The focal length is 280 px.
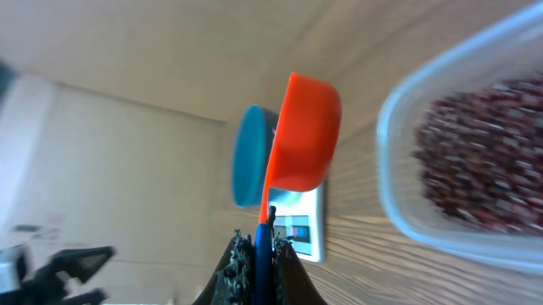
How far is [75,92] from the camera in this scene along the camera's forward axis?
1016 millimetres

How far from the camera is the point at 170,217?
113.3cm

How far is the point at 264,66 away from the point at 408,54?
48.5 cm

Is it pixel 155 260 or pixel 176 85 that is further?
pixel 155 260

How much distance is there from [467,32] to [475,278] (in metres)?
0.202

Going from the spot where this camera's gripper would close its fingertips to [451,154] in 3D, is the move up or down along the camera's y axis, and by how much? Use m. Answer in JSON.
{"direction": "up", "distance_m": 0.033}

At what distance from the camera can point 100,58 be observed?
78.0cm

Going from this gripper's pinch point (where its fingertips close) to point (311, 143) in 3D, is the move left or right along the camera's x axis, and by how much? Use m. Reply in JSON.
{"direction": "right", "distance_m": 0.020}

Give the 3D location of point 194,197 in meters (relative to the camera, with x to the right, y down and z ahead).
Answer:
(-0.319, 0.198, 1.175)

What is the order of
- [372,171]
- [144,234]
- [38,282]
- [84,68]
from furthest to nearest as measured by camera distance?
[144,234] → [84,68] → [38,282] → [372,171]

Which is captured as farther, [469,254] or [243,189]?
[243,189]

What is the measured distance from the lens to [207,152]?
1.201m

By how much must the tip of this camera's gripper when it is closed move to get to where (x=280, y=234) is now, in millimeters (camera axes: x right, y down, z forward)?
(19, 107, 377)

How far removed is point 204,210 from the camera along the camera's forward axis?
118.5cm

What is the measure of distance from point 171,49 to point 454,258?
0.717 m

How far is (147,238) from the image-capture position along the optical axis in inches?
43.10

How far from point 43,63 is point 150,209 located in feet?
2.006

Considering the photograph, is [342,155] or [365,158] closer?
[365,158]

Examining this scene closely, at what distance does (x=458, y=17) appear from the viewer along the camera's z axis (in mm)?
250

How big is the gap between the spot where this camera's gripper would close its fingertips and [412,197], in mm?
142

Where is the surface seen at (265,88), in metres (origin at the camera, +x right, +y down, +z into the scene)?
(-0.012, -0.175, 0.764)

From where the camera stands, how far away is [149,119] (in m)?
1.108

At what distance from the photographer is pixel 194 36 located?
64.3cm

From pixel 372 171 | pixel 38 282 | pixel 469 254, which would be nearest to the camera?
pixel 469 254

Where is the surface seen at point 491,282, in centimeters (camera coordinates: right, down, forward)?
(15.5, 9.2, 19.1)

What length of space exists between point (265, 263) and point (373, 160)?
27.3cm

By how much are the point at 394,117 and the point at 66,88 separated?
3.885 feet
